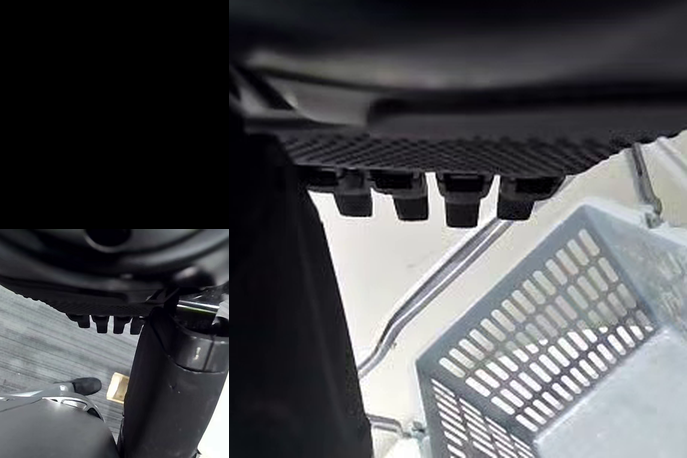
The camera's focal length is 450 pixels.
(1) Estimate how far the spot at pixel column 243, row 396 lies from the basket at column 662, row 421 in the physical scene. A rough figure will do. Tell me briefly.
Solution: Close to 51cm.
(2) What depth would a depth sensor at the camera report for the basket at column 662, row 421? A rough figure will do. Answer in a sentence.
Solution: Its depth is about 47cm.
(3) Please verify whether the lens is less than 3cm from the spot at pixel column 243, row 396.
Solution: no
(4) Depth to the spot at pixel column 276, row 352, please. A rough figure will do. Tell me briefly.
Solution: Looks like 6cm.
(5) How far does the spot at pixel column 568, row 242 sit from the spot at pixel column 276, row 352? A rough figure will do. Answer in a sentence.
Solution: My estimate is 46cm.
